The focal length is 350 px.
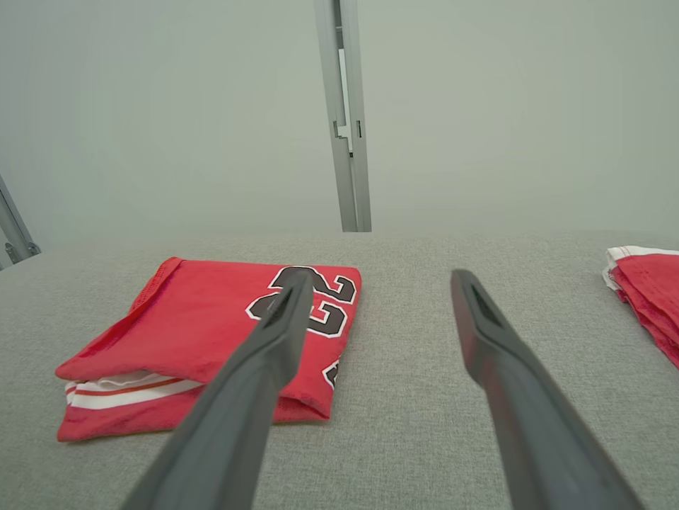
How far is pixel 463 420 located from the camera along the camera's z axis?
0.752 feet

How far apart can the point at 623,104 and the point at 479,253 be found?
0.52 meters

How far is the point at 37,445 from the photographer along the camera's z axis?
263mm

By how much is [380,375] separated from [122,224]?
1.02 metres

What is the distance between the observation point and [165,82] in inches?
32.30

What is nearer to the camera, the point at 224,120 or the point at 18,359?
the point at 18,359

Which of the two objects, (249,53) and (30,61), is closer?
(249,53)

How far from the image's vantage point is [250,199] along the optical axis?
90.6 cm

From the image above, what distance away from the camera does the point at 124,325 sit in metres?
0.33

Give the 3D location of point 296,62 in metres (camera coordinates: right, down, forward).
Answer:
(-0.090, -0.404, 0.737)

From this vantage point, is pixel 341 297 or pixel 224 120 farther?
pixel 224 120

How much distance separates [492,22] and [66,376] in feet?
2.64

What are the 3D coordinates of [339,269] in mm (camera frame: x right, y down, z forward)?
(1, 15, 361)

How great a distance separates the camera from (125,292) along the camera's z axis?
43.2 cm

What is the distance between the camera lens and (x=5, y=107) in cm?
94.6

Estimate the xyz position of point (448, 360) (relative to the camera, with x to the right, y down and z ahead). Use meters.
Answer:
(0.088, 0.084, 0.274)

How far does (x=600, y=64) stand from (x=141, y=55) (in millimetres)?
964

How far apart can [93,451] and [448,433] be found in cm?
24.6

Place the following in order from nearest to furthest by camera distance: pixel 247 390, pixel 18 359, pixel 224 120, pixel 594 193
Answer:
pixel 247 390, pixel 18 359, pixel 594 193, pixel 224 120

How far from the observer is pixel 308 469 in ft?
0.72

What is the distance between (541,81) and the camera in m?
0.64

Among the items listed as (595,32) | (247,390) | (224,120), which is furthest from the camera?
(224,120)

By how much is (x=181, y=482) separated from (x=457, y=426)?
21.5 cm
